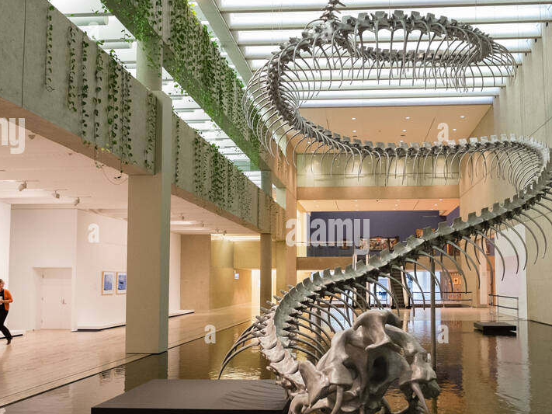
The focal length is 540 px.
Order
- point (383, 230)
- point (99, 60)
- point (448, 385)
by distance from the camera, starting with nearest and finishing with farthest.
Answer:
point (448, 385) < point (99, 60) < point (383, 230)

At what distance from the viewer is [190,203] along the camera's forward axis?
13739 millimetres

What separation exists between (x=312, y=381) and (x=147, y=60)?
850 cm

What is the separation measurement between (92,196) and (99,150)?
19.8 ft

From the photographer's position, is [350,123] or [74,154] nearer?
[74,154]

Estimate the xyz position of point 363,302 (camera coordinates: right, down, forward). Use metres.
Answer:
(0.85, 0.92, 5.01)

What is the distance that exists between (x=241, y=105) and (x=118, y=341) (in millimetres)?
7274

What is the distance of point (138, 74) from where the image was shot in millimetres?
10036

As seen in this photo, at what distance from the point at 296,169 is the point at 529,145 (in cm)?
1885

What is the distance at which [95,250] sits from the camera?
15.9m

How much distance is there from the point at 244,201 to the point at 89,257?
464 cm

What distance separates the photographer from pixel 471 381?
6.11 metres

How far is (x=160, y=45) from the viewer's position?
10.2 metres

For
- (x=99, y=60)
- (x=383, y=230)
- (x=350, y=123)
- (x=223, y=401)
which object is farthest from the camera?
(x=383, y=230)

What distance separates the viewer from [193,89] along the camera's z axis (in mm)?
11884

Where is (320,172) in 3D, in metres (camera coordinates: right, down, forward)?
(2.25, -1.62, 26.72)

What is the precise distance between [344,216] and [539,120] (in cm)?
1893

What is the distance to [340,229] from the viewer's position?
31491 millimetres

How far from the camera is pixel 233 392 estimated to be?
5.07 m

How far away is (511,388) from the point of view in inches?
221

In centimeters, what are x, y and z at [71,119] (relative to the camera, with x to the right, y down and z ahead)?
(-252, -106, 717)

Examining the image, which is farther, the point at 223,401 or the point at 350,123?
the point at 350,123

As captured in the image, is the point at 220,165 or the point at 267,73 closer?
the point at 267,73
